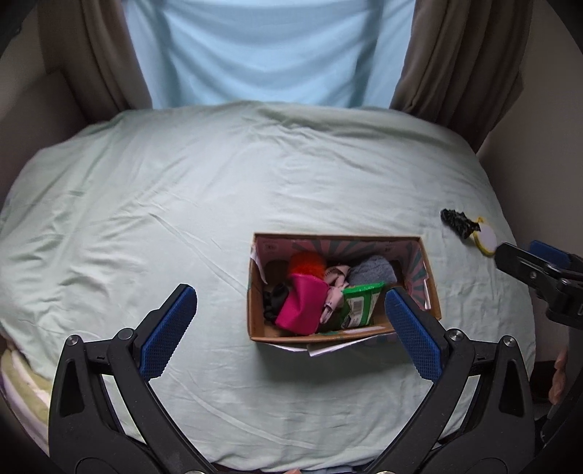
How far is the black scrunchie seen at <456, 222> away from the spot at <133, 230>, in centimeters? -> ~82.5 cm
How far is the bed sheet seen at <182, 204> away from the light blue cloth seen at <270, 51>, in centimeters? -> ~72.9 cm
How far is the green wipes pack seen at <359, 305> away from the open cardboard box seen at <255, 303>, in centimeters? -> ~16.4 cm
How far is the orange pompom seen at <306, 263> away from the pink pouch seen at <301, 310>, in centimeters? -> ~8.4 cm
